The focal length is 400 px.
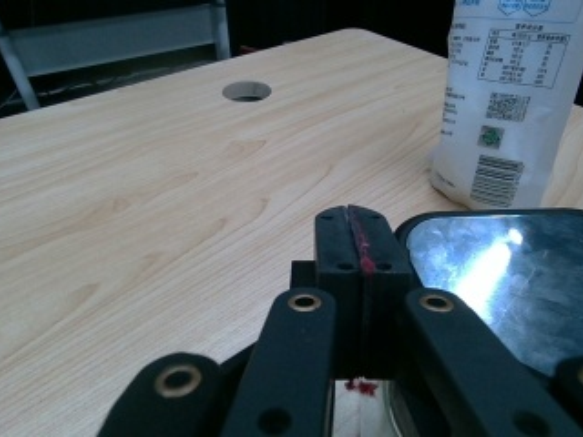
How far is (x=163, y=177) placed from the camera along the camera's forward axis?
0.967 ft

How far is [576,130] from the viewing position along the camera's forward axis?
35.5 cm

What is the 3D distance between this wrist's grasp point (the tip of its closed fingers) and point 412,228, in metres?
0.022

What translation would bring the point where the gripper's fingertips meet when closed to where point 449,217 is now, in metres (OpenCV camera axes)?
(0.033, -0.008, 0.003)

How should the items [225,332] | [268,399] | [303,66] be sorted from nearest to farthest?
1. [268,399]
2. [225,332]
3. [303,66]

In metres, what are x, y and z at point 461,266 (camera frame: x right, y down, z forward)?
(0.043, 0.012, 0.097)

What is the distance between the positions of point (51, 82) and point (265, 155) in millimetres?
1426

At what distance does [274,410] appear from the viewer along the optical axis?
49 mm

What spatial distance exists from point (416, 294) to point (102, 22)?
1612 millimetres

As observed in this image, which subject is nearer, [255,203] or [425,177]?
[255,203]

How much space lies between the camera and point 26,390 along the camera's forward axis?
17.9cm

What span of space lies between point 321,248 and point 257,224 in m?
0.171

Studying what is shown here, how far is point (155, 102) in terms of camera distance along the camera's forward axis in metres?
0.383

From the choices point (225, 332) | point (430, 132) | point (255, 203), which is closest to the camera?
point (225, 332)

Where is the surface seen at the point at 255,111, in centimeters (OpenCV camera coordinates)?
(-3.3, -10.0, 37.3)

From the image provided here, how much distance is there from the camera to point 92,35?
1.375m

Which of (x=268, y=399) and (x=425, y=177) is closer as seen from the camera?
(x=268, y=399)

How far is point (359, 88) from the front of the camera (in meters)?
0.415

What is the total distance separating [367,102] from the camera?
390mm

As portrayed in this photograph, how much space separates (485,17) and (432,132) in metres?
0.144

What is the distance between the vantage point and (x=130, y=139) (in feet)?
1.094

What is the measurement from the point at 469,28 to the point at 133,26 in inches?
58.84

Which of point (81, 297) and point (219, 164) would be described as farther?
point (219, 164)

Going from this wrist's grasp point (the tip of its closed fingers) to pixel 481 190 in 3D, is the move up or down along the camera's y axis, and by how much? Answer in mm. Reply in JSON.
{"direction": "up", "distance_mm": 26}

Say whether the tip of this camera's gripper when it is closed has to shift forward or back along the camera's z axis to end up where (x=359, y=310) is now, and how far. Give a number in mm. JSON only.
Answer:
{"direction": "back", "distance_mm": 31}

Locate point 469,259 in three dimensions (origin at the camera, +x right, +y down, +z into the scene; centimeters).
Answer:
(4.5, 1.0, 9.9)

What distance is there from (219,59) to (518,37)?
5.238 feet
